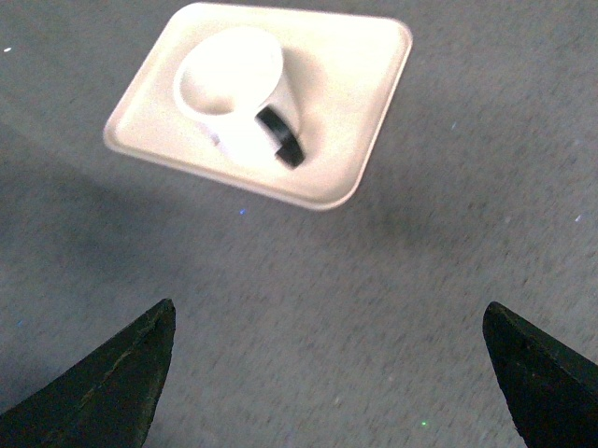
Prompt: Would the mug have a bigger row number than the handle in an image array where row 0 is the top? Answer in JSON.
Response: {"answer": "no"}

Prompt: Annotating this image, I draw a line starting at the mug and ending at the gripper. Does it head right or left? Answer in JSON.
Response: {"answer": "right"}

